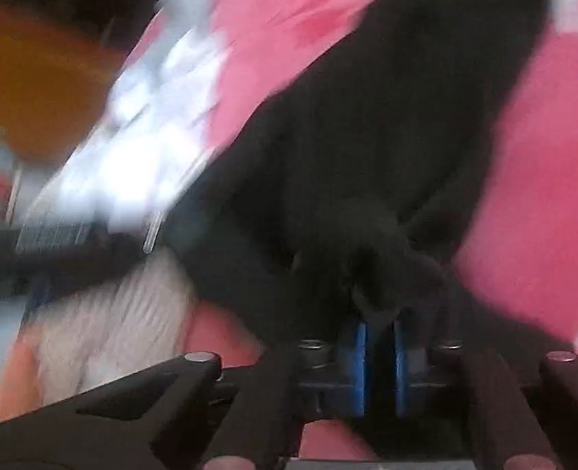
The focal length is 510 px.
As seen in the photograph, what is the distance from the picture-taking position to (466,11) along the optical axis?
0.21 meters

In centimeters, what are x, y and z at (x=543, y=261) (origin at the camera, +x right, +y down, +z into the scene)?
(10.7, 1.3, 19.8)

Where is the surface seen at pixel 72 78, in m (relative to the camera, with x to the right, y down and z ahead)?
(-1.081, -0.724, 2.253)

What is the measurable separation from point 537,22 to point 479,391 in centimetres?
20.6

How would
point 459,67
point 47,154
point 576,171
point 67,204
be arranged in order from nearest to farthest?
point 576,171 → point 459,67 → point 67,204 → point 47,154

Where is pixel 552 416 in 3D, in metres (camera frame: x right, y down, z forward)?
(0.043, 0.032, 0.073)

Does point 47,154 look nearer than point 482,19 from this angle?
No

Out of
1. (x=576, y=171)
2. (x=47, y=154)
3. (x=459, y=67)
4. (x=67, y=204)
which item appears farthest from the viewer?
(x=47, y=154)

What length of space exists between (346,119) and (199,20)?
1.658 ft

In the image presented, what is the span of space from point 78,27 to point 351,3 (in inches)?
98.48

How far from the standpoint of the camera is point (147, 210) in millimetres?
492

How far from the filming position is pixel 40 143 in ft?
6.75

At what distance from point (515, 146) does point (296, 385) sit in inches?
7.02

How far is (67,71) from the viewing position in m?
2.25

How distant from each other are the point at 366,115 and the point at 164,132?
33.5 cm

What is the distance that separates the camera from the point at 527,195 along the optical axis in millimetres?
209

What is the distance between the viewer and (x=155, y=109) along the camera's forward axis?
58.4cm

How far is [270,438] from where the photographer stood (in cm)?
6.8

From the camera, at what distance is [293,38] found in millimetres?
434

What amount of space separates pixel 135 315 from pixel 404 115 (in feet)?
1.30

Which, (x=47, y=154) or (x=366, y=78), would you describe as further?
(x=47, y=154)

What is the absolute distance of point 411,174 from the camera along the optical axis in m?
0.23

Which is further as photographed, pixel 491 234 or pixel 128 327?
pixel 128 327
